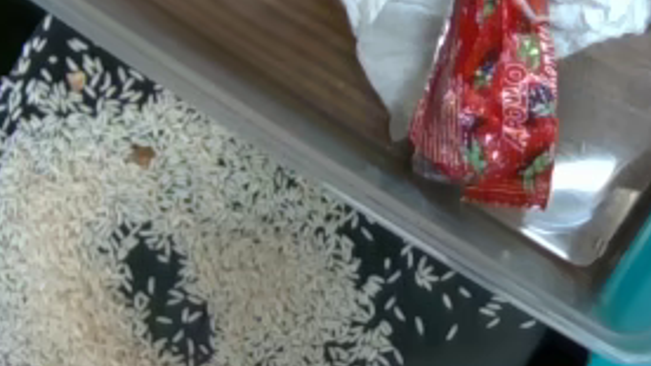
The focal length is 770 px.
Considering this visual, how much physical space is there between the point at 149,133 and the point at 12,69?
62 millimetres

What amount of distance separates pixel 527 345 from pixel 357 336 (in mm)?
71

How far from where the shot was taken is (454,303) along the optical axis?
1.036ft

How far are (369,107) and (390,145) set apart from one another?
0.02 m

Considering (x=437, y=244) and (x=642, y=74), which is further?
(x=642, y=74)

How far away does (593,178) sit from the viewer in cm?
30.5

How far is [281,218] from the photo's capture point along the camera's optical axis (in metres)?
0.33

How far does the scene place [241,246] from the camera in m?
0.33

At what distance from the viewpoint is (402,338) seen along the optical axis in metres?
0.32

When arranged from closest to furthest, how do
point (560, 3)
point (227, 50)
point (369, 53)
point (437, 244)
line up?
point (437, 244) → point (560, 3) → point (369, 53) → point (227, 50)

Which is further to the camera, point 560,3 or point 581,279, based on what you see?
point 581,279

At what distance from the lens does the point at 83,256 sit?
0.34 m

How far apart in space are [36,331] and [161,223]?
0.233 ft

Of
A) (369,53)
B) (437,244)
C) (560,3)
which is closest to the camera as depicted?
(437,244)

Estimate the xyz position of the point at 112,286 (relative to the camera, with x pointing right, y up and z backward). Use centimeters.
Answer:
(-8.7, -4.3, -33.7)

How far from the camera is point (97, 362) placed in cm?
34.0

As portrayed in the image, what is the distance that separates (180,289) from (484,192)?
13.7cm

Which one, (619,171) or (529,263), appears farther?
(619,171)

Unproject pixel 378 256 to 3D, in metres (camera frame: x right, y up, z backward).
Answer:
(0.023, -0.030, -0.320)

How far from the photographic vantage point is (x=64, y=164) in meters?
0.34

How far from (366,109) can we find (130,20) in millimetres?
99

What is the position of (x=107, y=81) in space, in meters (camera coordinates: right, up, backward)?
(-0.088, 0.042, -0.333)

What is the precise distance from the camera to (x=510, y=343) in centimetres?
31.3
